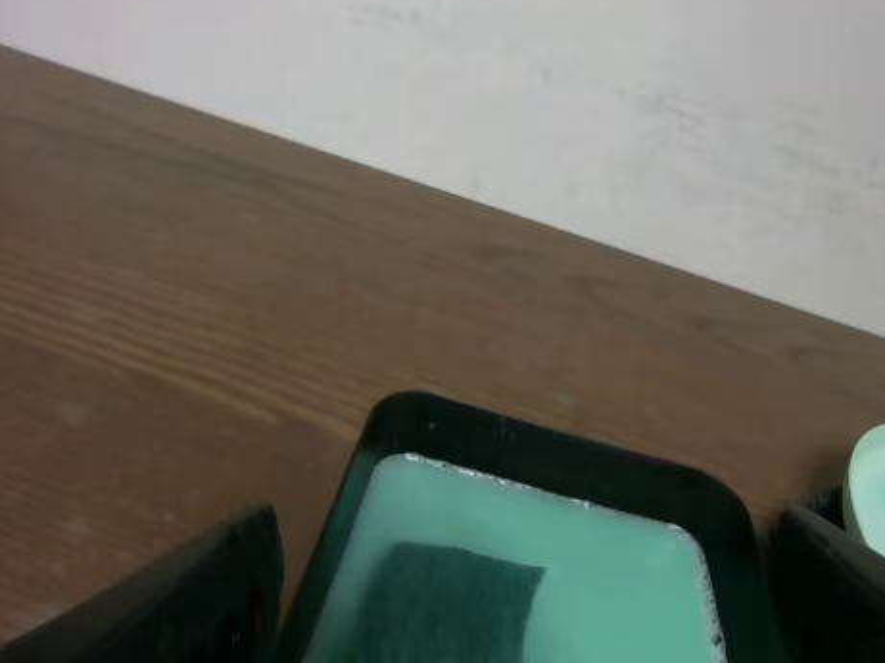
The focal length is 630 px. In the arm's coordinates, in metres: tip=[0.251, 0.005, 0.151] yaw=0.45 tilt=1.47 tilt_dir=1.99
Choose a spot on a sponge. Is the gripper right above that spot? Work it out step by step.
Sponge: pixel (455, 596)
Spot straight below the gripper: below the image
Gap right in the image ~ 0.022 m
Gap up in the image ~ 0.095 m
Image right, in the arm's axes = (cos(yaw), sin(yaw)) = (cos(0.45), sin(0.45)) = (0.900, 0.435)
Image up, in the arm's axes = (-sin(yaw), cos(yaw)) = (-0.435, 0.900)
Move = gap right * image right + gap up * image up = 0.022 * (0.900, 0.435) + 0.095 * (-0.435, 0.900) = (-0.022, 0.095) m
Target = tip + move = (0.251, 0.005) + (-0.022, 0.095) = (0.229, 0.100) m
Distance to move = sqrt((-0.022)**2 + 0.095**2) = 0.098 m
Lined up (within 0.02 m)? 0.098 >= 0.02, so no
